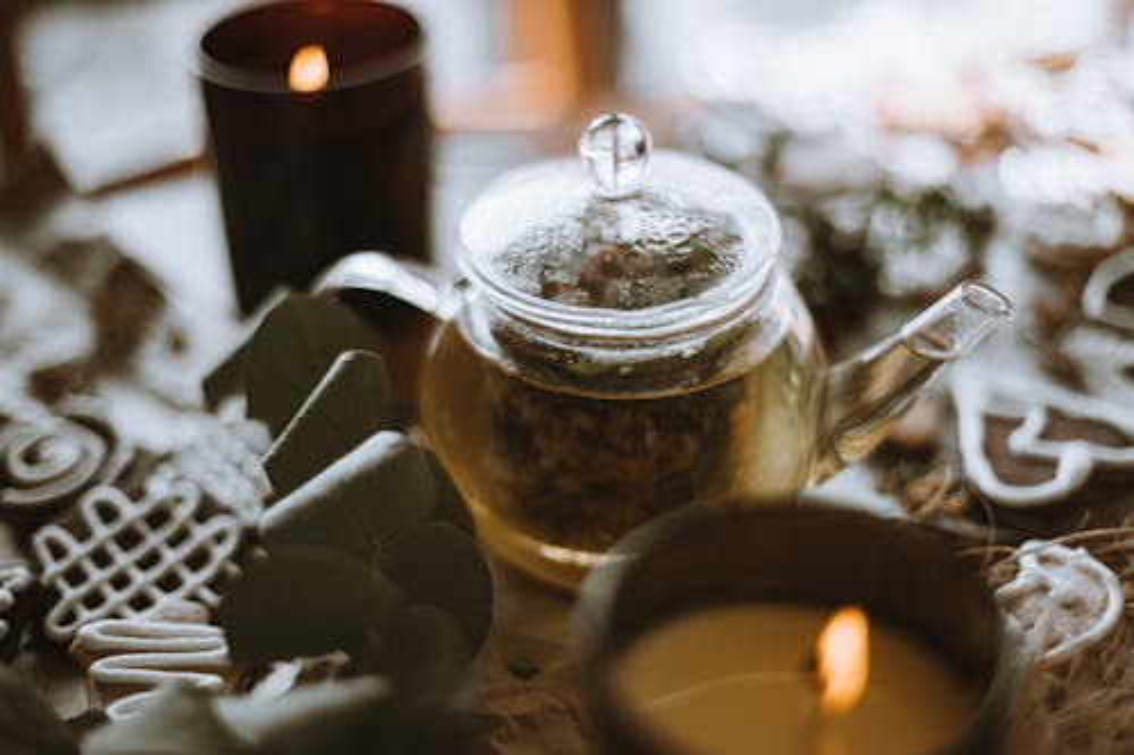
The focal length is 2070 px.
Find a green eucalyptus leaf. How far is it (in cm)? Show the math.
Location: (302, 606)
Edge pixels: (221, 617), (395, 590)
Span in pixels = √((395 − 221)² + (617 − 590)²) = 176 px
Actual span ≈ 3.9 cm
Depth = focal length × actual span / span in pixels = 2070 × 3.9 / 176 = 45.9 cm
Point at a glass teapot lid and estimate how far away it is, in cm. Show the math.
Location: (620, 236)
Edge pixels: (461, 236), (779, 234)
Span in pixels = √((779 − 461)² + (236 − 234)²) = 318 px
Actual span ≈ 7.8 cm
Depth = focal length × actual span / span in pixels = 2070 × 7.8 / 318 = 50.8 cm
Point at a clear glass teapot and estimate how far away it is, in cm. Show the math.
Location: (638, 352)
Edge pixels: (325, 284), (1005, 318)
Span in pixels = √((1005 − 325)² + (318 − 284)²) = 681 px
Actual span ≈ 16.9 cm
Depth = focal length × actual span / span in pixels = 2070 × 16.9 / 681 = 51.4 cm
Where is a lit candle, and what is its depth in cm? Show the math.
Location: (792, 690)
Edge pixels: (615, 672), (974, 703)
Span in pixels = √((974 − 615)² + (703 − 672)²) = 360 px
Actual span ≈ 7.4 cm
Depth = focal length × actual span / span in pixels = 2070 × 7.4 / 360 = 42.5 cm
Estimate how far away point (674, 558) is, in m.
0.422
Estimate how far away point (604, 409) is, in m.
0.502
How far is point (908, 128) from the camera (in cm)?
70.2
